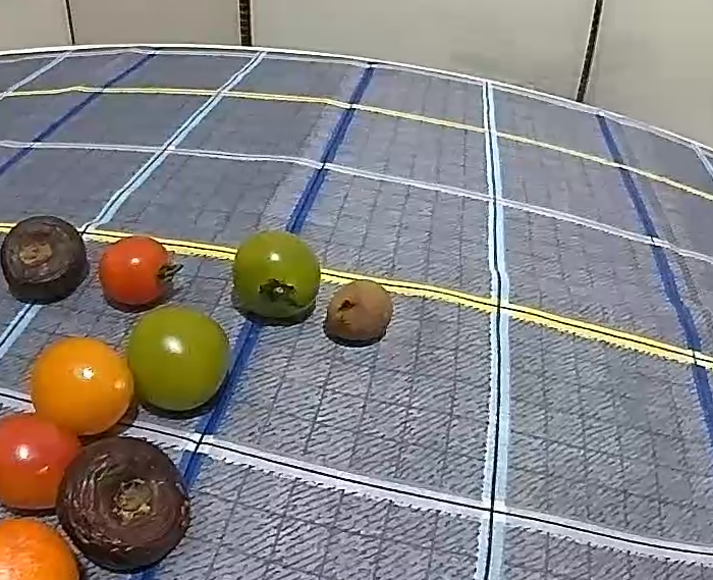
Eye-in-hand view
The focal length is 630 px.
(1) Estimate the camera's range to pixel (681, 408). In centimeters, please.
Solution: Approx. 25.0 centimeters.
(2) how far away is pixel (314, 173) from the camera in this shot
In centimeters, please.
Solution: Approx. 37.1 centimeters.
(3) In this picture, how far from the camera is pixel (269, 540)? In centimeters, please.
Solution: Approx. 18.1 centimeters.
(4) Now find how far pixel (382, 570) is from pixel (54, 560). In centimeters, please.
Solution: Approx. 9.8 centimeters.
(5) Seen from the camera, which is farther off, pixel (388, 319) or pixel (382, 570)?
Solution: Pixel (388, 319).
(6) From where the camera stands, is pixel (54, 560) or pixel (327, 269) closer?
Solution: Pixel (54, 560).
